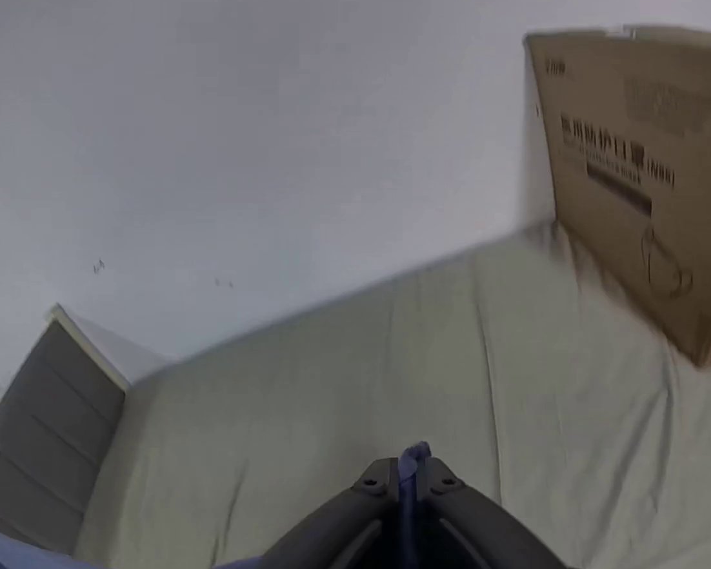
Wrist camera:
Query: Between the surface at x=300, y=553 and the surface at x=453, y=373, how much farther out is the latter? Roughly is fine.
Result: About 61 cm.
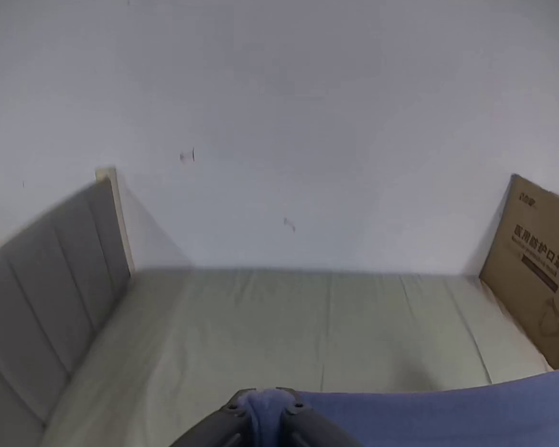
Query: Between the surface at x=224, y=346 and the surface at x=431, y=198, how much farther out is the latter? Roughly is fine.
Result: About 30 cm.
